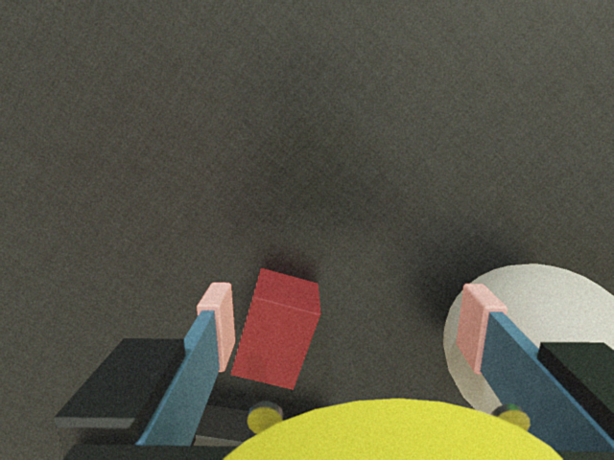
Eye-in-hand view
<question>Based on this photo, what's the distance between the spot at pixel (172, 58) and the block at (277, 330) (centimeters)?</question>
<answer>11.3cm</answer>
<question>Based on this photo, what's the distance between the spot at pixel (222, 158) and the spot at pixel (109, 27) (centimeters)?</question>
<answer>6.2cm</answer>
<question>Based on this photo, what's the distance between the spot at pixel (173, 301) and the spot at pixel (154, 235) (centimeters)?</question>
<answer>3.3cm</answer>
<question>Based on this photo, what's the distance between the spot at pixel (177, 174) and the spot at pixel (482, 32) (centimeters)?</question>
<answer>13.3cm</answer>
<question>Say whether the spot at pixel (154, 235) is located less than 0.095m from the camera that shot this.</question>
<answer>no</answer>
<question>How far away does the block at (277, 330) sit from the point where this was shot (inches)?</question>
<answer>5.7in</answer>
